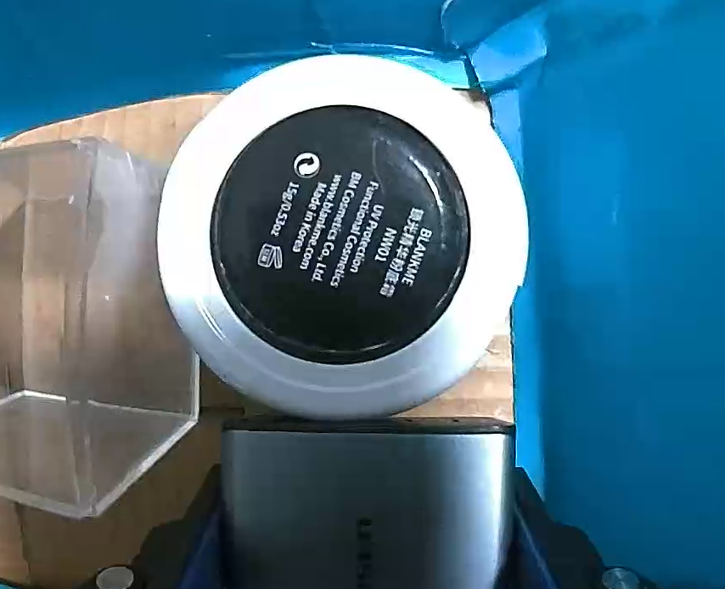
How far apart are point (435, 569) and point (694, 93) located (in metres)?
0.097

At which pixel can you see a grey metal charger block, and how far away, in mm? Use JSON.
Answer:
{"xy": [363, 547], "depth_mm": 85}

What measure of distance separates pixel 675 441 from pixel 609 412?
0.057 ft

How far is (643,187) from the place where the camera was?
0.284 feet

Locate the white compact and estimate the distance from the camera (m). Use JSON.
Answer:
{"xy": [342, 242], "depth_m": 0.087}

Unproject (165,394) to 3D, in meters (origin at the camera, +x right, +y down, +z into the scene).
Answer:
(-0.047, 0.023, 0.116)

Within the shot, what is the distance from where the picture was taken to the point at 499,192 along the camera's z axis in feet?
0.282

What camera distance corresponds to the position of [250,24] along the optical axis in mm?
107

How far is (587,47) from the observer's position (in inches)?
3.61

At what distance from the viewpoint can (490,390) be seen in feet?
0.387

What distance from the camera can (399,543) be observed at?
85 millimetres

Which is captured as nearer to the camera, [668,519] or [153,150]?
[668,519]

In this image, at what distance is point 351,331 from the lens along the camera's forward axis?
0.087m

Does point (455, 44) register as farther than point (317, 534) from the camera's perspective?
Yes

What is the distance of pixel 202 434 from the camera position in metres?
0.124

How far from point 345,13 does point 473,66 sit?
33 mm

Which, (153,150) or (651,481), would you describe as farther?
(153,150)

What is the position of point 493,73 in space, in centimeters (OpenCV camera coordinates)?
(3.0, -5.2, 11.1)

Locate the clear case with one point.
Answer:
(32, 318)

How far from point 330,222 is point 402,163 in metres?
0.016
